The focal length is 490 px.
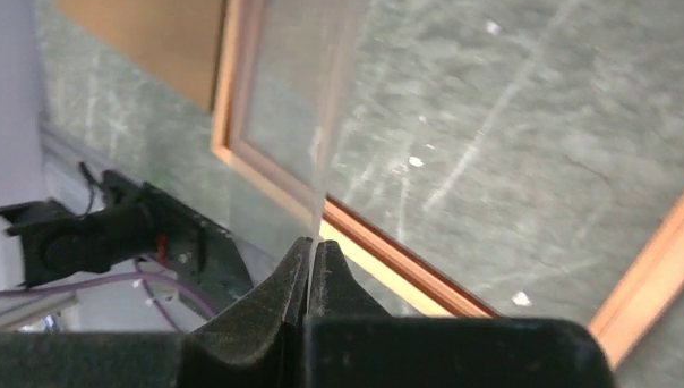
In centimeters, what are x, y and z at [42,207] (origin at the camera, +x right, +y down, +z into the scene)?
(-29.7, 1.3, 48.1)

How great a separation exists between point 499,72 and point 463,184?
0.232ft

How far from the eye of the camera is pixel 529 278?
29.3 cm

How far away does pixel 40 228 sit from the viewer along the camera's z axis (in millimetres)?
448

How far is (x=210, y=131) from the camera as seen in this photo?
455mm

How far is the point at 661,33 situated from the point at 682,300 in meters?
0.13

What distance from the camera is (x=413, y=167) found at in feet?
1.06

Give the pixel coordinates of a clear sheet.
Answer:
(301, 87)

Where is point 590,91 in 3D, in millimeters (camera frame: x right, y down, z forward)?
(124, -51, 245)

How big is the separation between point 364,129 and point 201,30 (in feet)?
0.60

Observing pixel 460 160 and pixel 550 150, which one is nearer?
pixel 550 150

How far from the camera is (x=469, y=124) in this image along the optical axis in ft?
0.96

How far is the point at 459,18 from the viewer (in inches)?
10.92

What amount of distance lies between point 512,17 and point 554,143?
2.78 inches

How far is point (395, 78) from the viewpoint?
314 mm

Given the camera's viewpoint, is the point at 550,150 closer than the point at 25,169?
Yes

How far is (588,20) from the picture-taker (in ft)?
0.78

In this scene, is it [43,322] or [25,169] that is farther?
[43,322]
